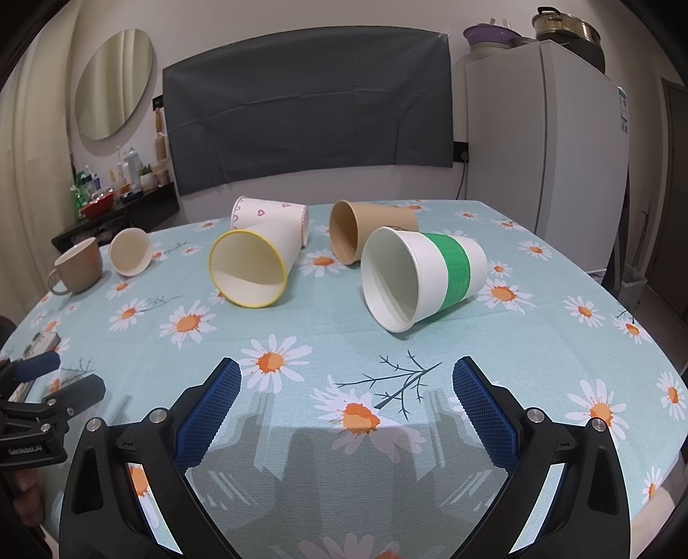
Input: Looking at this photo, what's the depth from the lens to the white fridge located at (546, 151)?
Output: 480 millimetres
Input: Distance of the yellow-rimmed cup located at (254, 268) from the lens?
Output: 253 millimetres
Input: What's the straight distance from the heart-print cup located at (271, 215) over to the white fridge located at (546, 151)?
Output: 712 millimetres
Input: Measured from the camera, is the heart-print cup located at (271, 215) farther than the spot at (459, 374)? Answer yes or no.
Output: yes
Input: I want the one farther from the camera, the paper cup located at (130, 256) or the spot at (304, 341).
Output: the paper cup located at (130, 256)
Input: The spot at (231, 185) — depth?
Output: 947 millimetres
